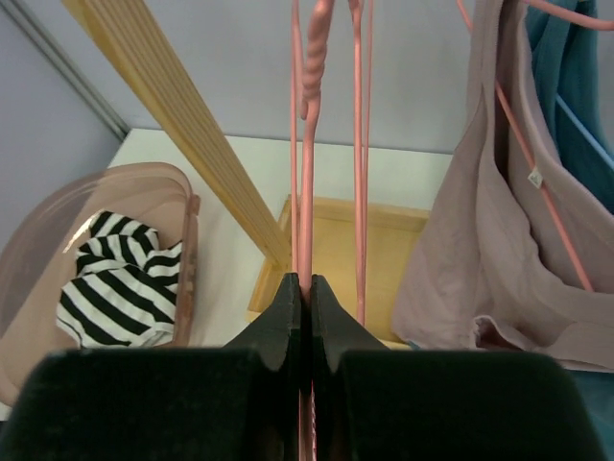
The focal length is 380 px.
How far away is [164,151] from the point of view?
867mm

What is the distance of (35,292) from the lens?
0.691 meters

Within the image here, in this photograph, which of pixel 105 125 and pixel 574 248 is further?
pixel 105 125

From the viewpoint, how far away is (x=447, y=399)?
0.102 ft

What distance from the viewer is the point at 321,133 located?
30.36 inches

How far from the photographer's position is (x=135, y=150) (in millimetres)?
886

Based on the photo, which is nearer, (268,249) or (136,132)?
(268,249)

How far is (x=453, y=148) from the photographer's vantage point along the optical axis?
70.5cm

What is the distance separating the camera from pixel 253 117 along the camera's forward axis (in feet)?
2.555

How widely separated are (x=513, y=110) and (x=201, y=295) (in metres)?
0.559

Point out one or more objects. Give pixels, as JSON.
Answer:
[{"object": "bare pink hanger", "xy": [305, 144]}]

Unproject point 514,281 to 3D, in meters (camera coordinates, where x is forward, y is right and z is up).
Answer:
(0.325, 0.178, -0.041)

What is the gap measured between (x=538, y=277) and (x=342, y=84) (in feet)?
1.558

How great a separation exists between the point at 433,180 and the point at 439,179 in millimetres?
12

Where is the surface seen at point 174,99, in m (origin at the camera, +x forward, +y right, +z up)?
(0.305, -0.112, 0.110)

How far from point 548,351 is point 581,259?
89 millimetres

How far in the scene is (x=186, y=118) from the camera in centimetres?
32.4

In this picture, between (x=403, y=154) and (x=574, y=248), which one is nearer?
(x=574, y=248)
